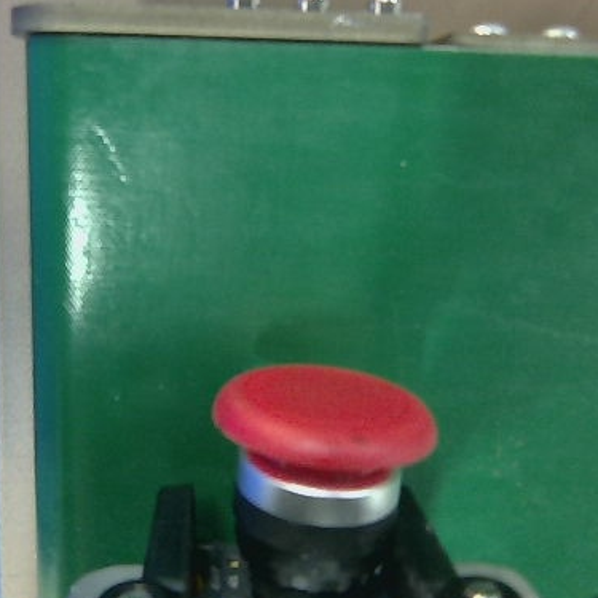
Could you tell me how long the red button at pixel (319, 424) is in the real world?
Approx. 0.039 metres.
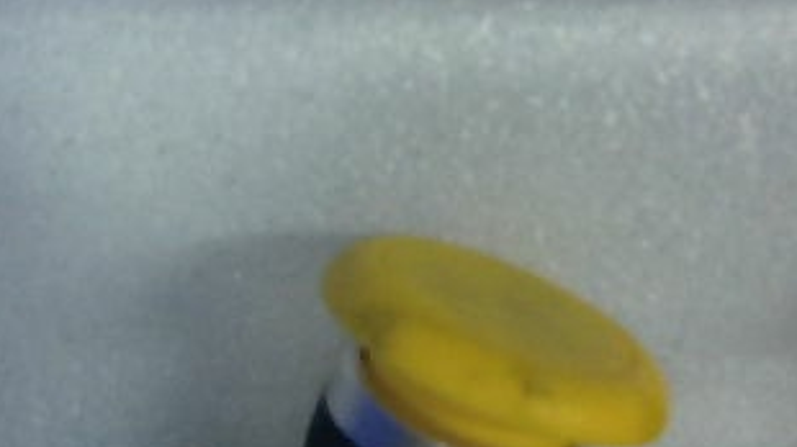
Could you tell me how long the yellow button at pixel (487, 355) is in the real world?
Approx. 0.040 metres.
